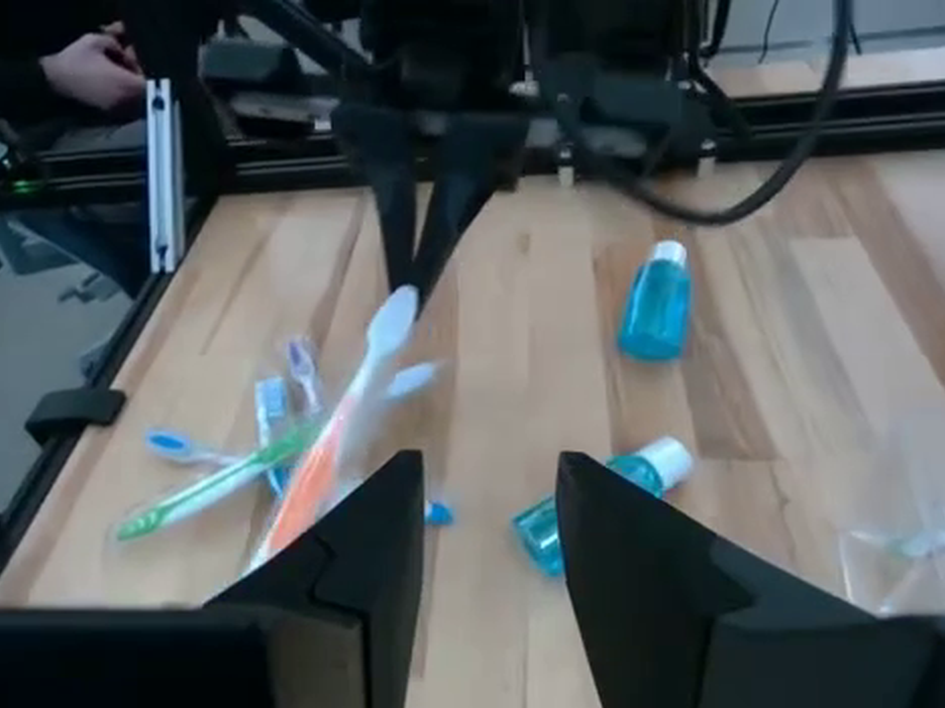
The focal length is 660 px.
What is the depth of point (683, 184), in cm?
50.7
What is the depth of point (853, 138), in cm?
49.9
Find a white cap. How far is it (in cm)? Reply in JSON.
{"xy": [667, 454], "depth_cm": 31.8}
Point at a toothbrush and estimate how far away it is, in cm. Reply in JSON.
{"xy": [215, 487], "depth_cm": 34.1}
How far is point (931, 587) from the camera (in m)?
0.276
